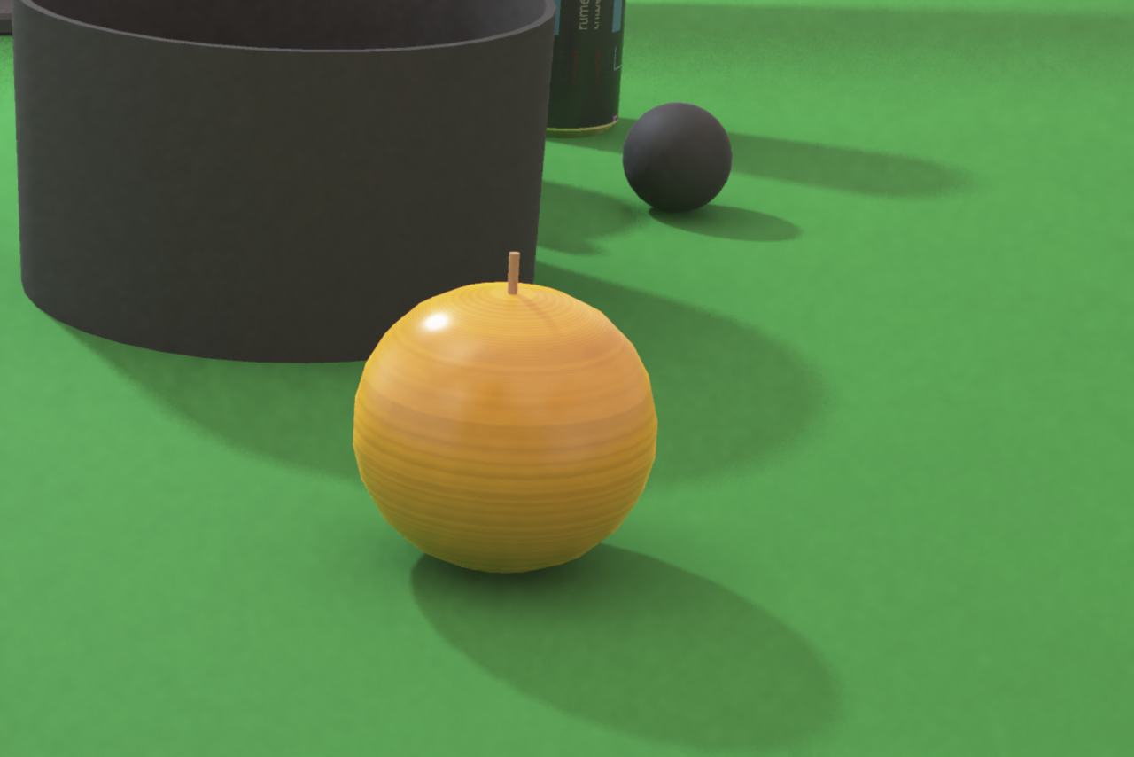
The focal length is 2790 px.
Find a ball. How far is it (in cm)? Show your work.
Position in the image: (677, 157)
Endpoints: (638, 196), (716, 117)
Apparent size = √((716 − 638)² + (196 − 117)²) = 111 px
True size ≈ 4.0 cm
Depth = focal length × true size ÷ apparent size = 2790 × 4.0 ÷ 111 = 100.5 cm
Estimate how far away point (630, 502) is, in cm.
67.6
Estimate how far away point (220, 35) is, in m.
0.96
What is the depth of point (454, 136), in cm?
82.6
